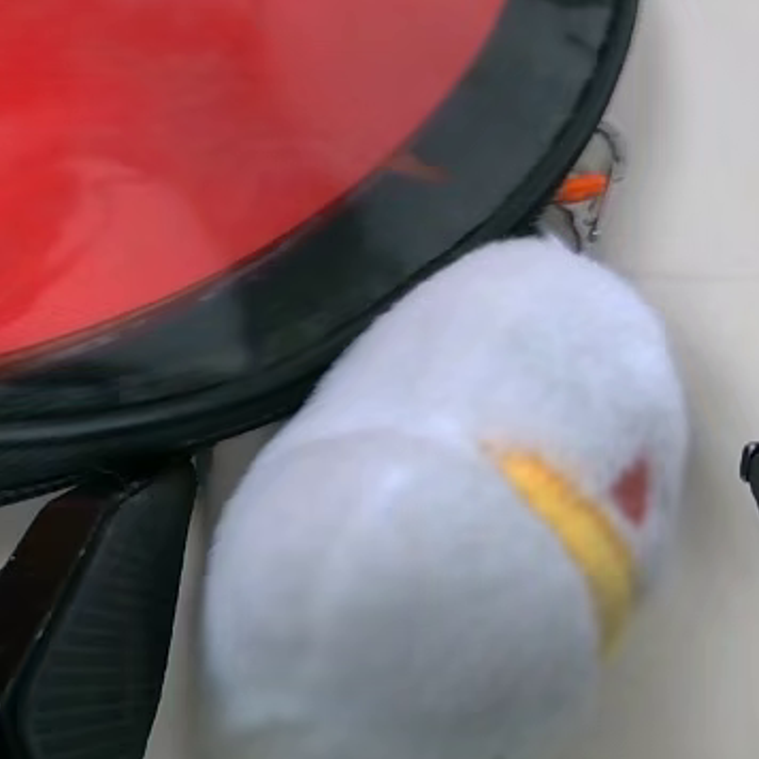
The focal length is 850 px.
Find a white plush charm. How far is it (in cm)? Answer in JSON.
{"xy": [435, 555], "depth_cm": 7.4}
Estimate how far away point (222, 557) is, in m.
0.082
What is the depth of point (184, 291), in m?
0.105
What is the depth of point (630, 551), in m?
0.086
